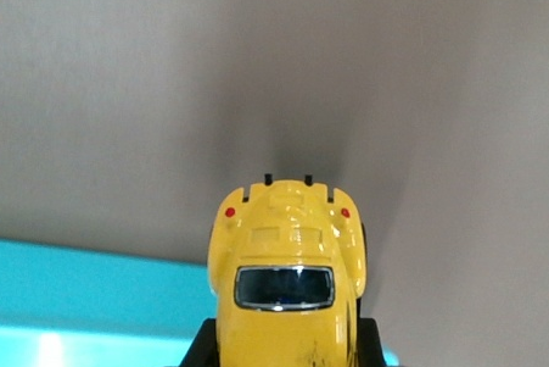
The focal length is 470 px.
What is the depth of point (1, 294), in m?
0.248
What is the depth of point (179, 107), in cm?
31.6
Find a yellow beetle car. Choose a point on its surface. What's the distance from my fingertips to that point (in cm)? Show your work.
Where the fingertips would meet: at (288, 343), depth ≈ 16.4 cm
Yellow beetle car: at (287, 244), depth ≈ 12.4 cm
Forward = object depth − fingertip depth = 12.4 − 16.4 = -4.0 cm
Right of the fingertips ≈ 0.2 cm
Down from the fingertips ≈ -4.1 cm
Total distance = √(forward² + right² + down²) = √((-4.0)² + 0.2² + (-4.1)²) = 5.7 cm
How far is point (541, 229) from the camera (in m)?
0.441
